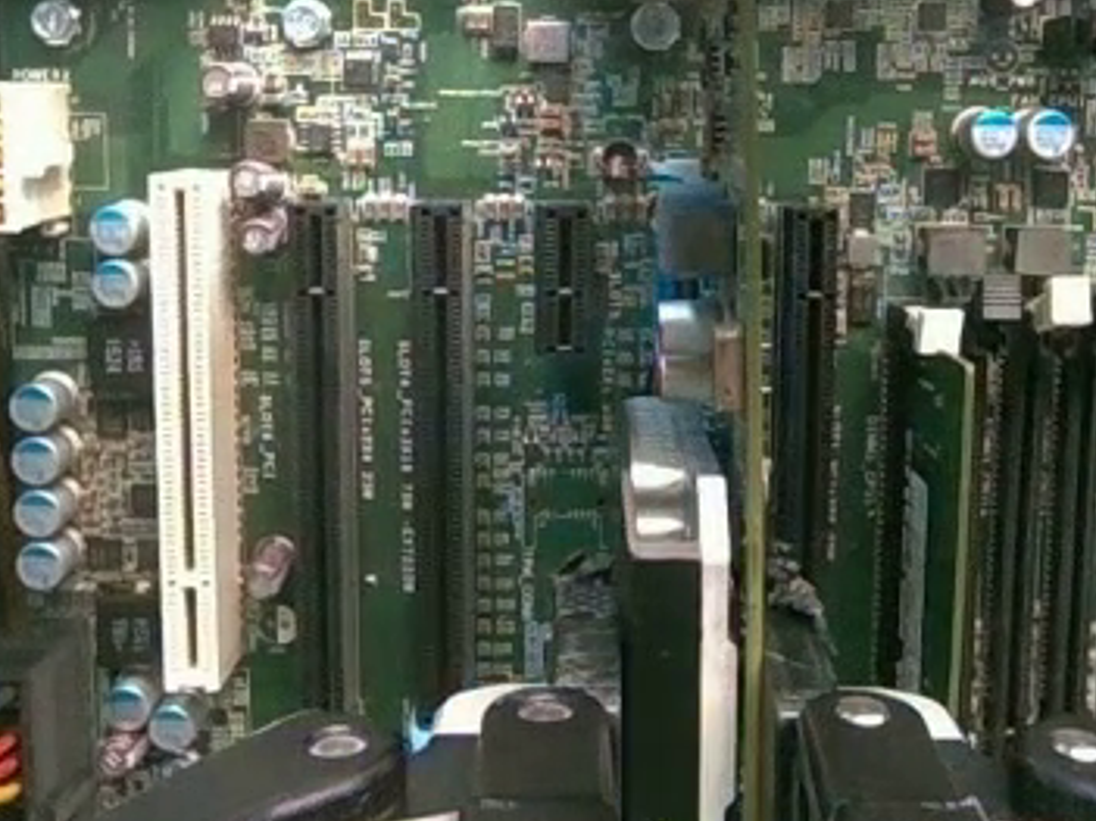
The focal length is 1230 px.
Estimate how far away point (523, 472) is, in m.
0.215
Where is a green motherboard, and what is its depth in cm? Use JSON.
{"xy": [404, 95], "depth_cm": 20.8}
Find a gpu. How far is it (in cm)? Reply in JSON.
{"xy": [682, 641], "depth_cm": 13.0}
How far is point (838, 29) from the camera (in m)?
0.208
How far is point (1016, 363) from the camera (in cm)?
20.9
